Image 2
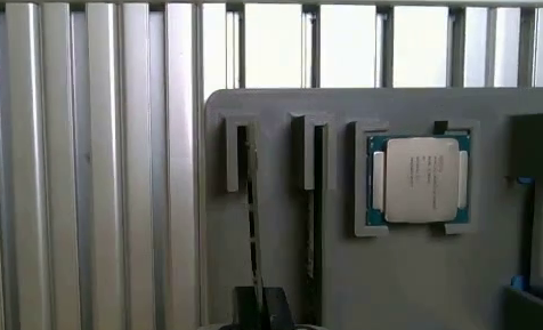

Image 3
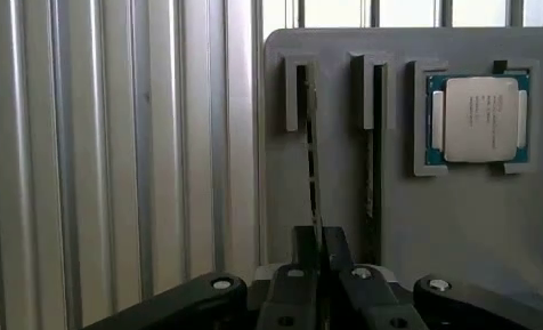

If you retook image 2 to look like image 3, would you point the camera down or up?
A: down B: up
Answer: A: down
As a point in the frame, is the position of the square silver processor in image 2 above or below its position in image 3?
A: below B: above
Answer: A: below
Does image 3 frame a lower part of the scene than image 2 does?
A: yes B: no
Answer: A: yes
